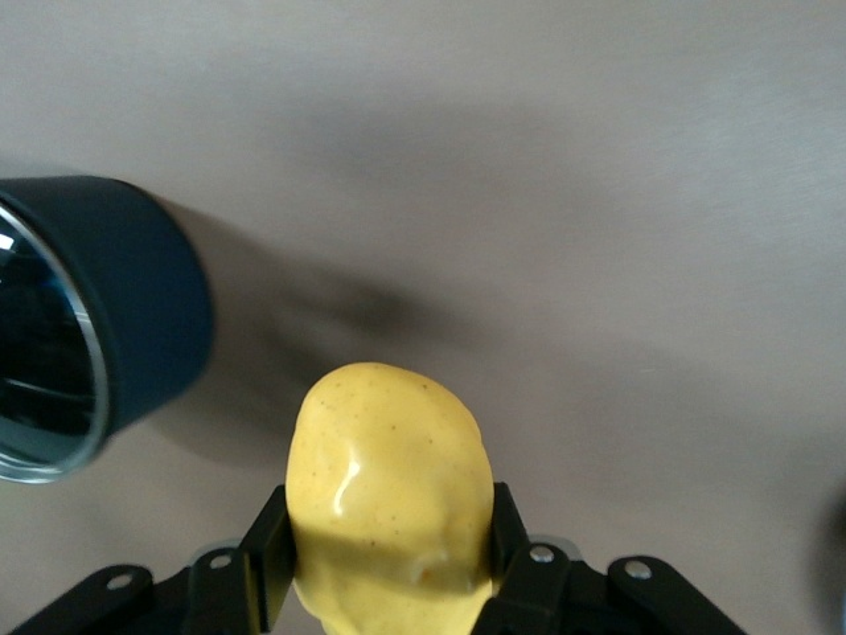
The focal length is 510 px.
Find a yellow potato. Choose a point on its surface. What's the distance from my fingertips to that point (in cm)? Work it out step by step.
Where the fingertips would meet: pixel (392, 506), depth ≈ 16.4 cm
Yellow potato: pixel (389, 482), depth ≈ 12.7 cm
Forward = object depth - fingertip depth = 12.7 - 16.4 = -3.7 cm
Right of the fingertips ≈ 0.2 cm
Down from the fingertips ≈ -1.9 cm
Total distance = √(forward² + right² + down²) = √((-3.7)² + 0.2² + (-1.9)²) = 4.2 cm
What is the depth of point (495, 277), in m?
0.265
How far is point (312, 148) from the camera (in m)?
0.273
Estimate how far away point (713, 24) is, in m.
0.207
